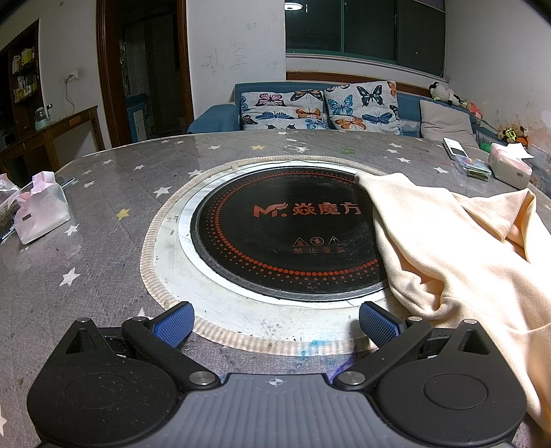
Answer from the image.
Input: Compare the point at x=270, y=338 with the point at x=142, y=103: which one is closer to the camera?
Output: the point at x=270, y=338
Input: camera to the point at x=402, y=112 distance pls
Output: 5.8 ft
Input: Is the point at x=341, y=102 in front of the point at x=102, y=266, as seen from the camera? Yes or no?
Output: no
Input: Checking: how far is the point at x=351, y=149 from my camera right now?
Output: 1.3 ft
Input: Estimate, in the real 3D scene, the distance from the point at x=402, y=112 to the point at x=341, y=102.
Output: 1.9 ft
Input: distance camera the point at x=119, y=118
Output: 6.1 ft
